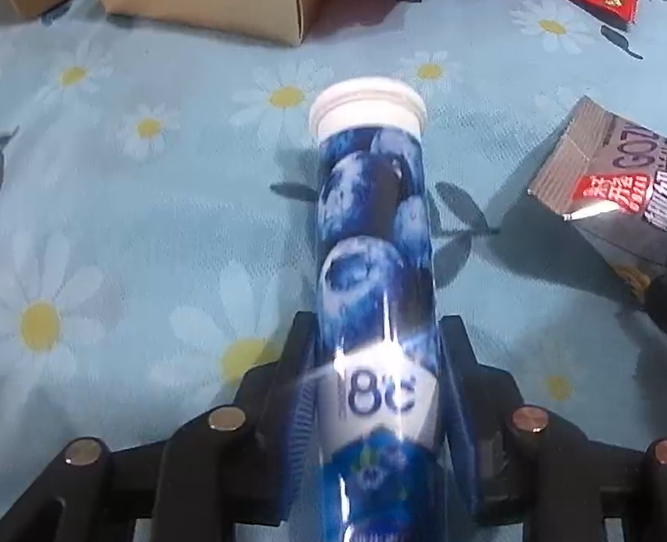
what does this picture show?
a blue tube printed with blueberries between two black gripper jaws, over a daisy-patterned tablecloth with a packet and a box nearby.
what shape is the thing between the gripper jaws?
it's a long, narrow cylinder.
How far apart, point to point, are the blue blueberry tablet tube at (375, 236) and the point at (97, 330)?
Approx. 8.6 centimeters
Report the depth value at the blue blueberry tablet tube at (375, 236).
Approx. 10.4 centimeters
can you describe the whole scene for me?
a black gripper has its jaws on either side of a blue tube with a white cap and blueberry pictures, on a light blue cloth printed with white daisies. a shiny packet with a red label sits off to the right. there's also part of a tan cardboard box and a bit of something red along the top edge.
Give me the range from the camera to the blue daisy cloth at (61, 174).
Approx. 14.6 centimeters
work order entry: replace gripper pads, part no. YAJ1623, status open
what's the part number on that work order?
it's YAJ1623
